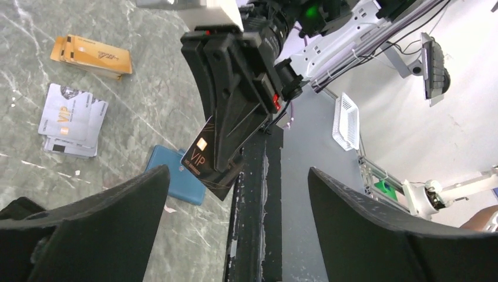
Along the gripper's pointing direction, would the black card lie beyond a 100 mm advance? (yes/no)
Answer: no
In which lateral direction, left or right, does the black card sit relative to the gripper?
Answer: Easy: left.
